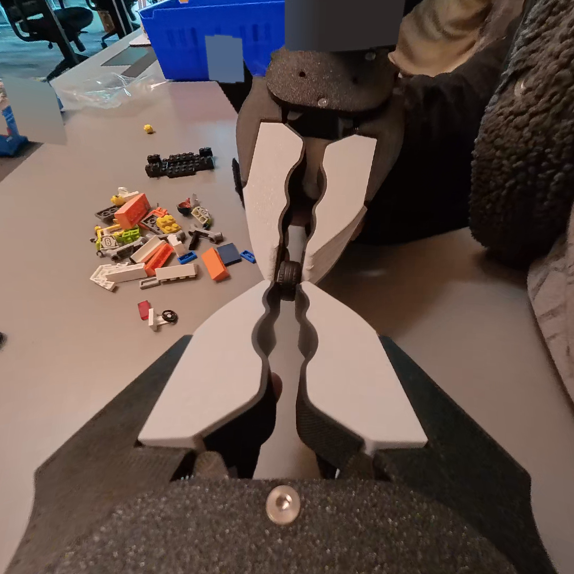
1. How far off is the spot at pixel (284, 425) from the spot at pixel (443, 424), in m? Round it.
0.12 metres
2. Give me the depth of the spot at pixel (498, 362). [m] Round it.
0.19 metres
3. Which is closer: the spot at pixel (324, 295), the spot at pixel (284, 425)?
the spot at pixel (324, 295)
4. how far away is the spot at pixel (443, 424) from the camera in this shot
[m] Round it.
0.06 metres
5. At what distance from the camera does the spot at pixel (520, 206) appear, in m? Round it.
0.19 metres
6. depth from camera for the spot at pixel (321, 96)
[m] Round it.
0.17 metres
